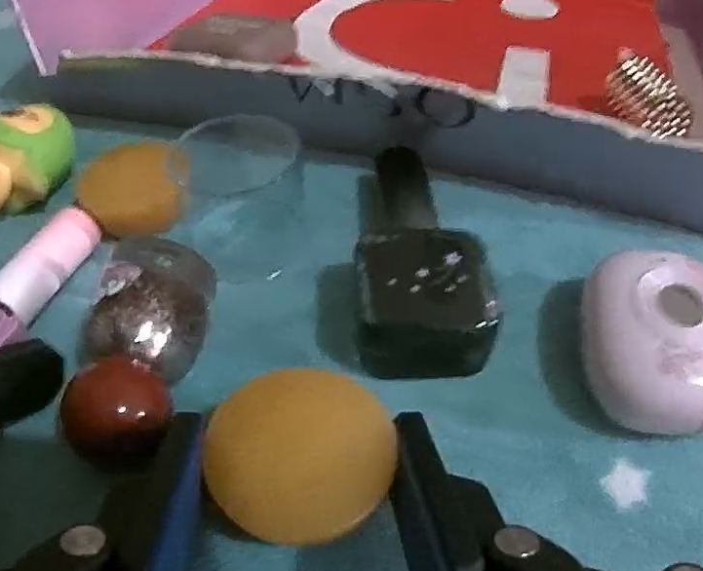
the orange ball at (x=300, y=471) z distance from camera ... 4.2 inches
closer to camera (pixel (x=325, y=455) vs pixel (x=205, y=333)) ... pixel (x=325, y=455)
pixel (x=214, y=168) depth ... 6.1 inches
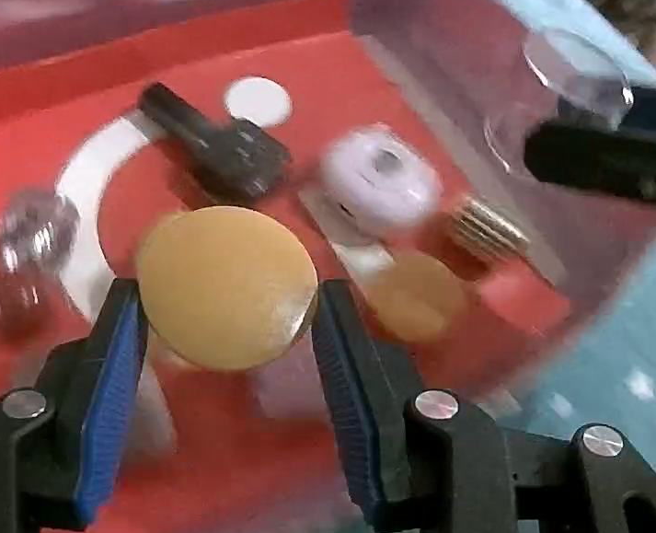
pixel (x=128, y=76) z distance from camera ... 10.0 inches
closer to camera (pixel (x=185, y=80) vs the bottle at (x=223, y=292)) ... the bottle at (x=223, y=292)
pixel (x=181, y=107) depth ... 9.5 inches
